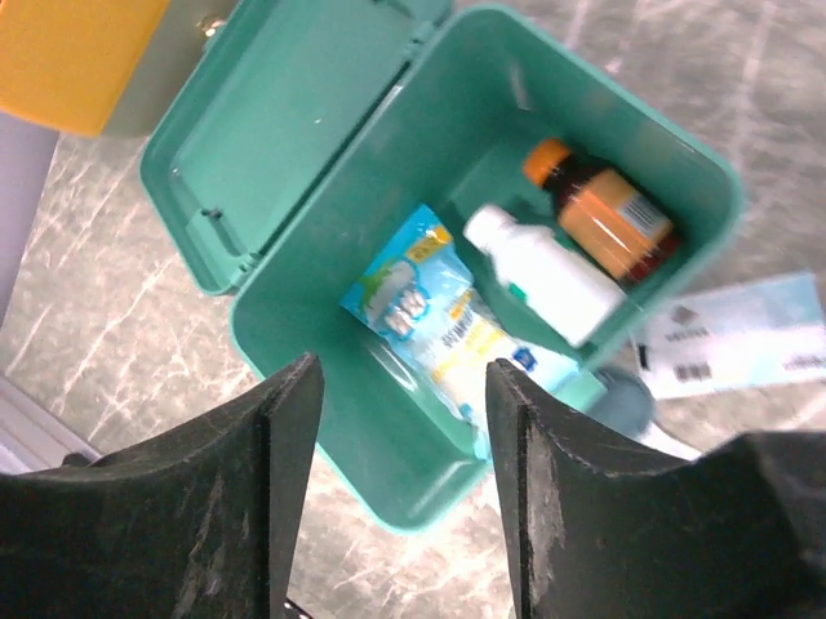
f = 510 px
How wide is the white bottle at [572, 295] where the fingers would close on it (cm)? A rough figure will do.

Around 4 cm.

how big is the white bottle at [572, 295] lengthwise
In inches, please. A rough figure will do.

Around 4 in.

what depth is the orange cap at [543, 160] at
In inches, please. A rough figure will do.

Around 12 in.

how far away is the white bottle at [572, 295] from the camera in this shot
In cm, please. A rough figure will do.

Around 29 cm.

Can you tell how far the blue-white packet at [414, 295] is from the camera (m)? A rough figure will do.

Around 0.34 m.

